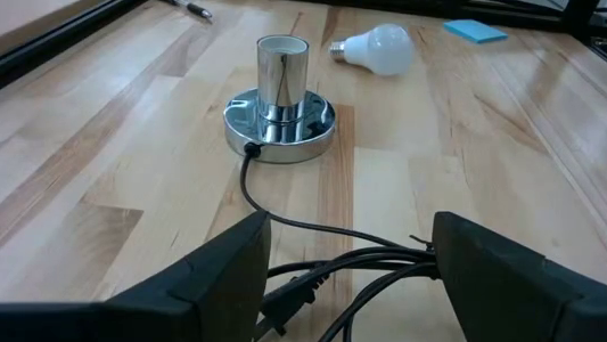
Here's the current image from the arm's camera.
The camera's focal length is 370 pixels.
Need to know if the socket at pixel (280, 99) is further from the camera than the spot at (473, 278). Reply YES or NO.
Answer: YES
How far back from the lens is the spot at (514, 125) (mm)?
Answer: 366
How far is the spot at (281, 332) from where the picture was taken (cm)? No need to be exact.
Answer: 19
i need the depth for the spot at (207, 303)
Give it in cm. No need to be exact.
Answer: 6
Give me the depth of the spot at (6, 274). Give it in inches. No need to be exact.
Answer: 8
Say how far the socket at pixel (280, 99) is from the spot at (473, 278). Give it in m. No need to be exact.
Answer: 0.23
